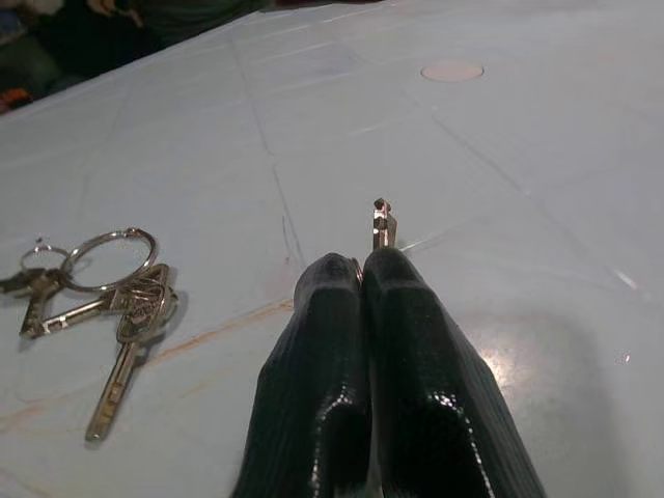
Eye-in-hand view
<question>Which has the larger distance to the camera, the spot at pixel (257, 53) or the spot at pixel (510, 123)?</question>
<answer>That's the spot at pixel (257, 53).</answer>
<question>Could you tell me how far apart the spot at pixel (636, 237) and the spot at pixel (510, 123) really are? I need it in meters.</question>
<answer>About 0.108 metres.</answer>
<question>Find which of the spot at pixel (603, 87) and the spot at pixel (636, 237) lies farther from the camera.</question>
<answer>The spot at pixel (603, 87), by depth.</answer>
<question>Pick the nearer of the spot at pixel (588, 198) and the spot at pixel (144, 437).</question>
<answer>Closer: the spot at pixel (144, 437)</answer>
